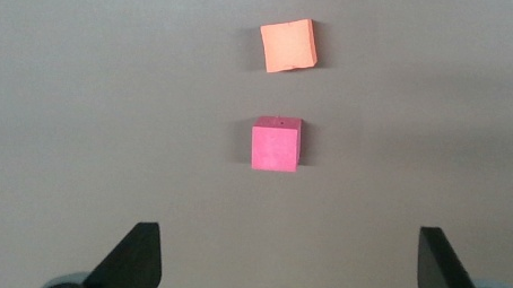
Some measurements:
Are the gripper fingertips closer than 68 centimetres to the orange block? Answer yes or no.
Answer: yes
